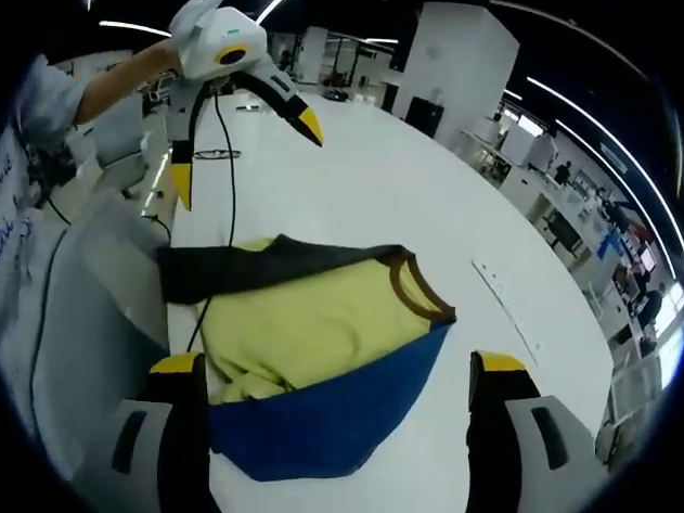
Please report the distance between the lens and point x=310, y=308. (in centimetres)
30.1cm
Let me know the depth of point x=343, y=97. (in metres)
1.322m
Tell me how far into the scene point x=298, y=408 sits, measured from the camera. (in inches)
7.2in
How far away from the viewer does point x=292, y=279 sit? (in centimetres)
32.1cm
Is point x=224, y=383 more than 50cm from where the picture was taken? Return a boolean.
false
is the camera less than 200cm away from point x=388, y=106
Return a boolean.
false
